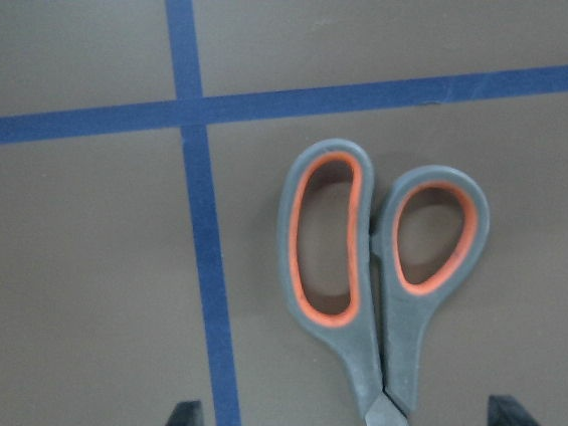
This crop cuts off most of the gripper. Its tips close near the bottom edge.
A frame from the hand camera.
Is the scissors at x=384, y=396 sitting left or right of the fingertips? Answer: right
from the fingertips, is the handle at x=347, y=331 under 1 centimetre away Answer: nope
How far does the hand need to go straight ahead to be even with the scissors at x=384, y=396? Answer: 0.021 metres
